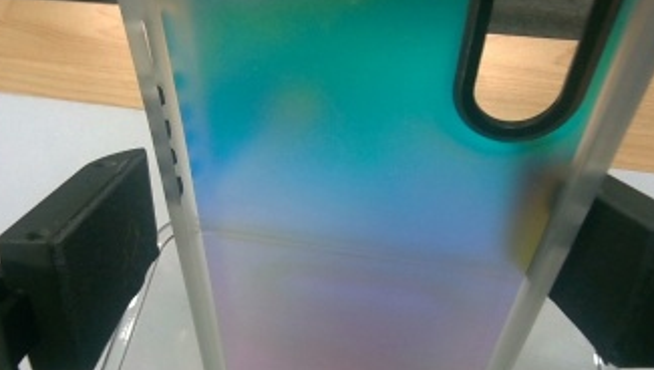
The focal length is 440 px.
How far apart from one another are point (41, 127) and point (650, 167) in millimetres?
300

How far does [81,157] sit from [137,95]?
0.06 meters

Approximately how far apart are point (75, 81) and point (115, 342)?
17.5 cm

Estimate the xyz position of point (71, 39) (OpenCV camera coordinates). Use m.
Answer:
(-0.169, -0.097, 0.277)

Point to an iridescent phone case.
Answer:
[355,190]

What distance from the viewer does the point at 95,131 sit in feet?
0.69

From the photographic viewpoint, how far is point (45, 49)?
273 millimetres

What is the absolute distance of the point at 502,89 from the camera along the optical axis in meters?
0.24

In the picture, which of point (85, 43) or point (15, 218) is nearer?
point (15, 218)

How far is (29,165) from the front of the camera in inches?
7.93

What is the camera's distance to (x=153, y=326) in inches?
6.38

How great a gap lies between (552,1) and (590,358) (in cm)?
130.2

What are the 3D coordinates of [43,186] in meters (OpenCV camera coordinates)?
(-0.133, 0.000, 0.196)

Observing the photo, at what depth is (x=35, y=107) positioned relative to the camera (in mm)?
219

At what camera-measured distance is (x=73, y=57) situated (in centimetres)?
26.8

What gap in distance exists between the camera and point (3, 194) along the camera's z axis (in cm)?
19.4
